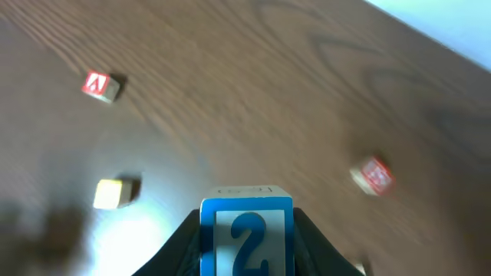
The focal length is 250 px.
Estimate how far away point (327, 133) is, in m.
0.35
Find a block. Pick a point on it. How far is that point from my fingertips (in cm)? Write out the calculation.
Where the fingertips would meet: pixel (242, 228), depth ≈ 9.5 cm
Block: pixel (246, 213), depth ≈ 7.9 cm
Forward = object depth - fingertip depth = 7.9 - 9.5 = -1.6 cm
Right of the fingertips ≈ 0.1 cm
Down from the fingertips ≈ -1.1 cm
Total distance = √(forward² + right² + down²) = √((-1.6)² + 0.1² + (-1.1)²) = 1.9 cm
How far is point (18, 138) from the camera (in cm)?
36.0
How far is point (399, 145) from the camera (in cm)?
34.5
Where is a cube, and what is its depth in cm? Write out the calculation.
Position in the image: (101, 87)
Edge pixels: (96, 97), (106, 74)
Size in pixels = √((106 - 96)² + (97 - 74)²) = 25 px
Real size ≈ 3.5 cm
Depth = focal length × real size / size in pixels = 250 × 3.5 / 25 = 35.0 cm
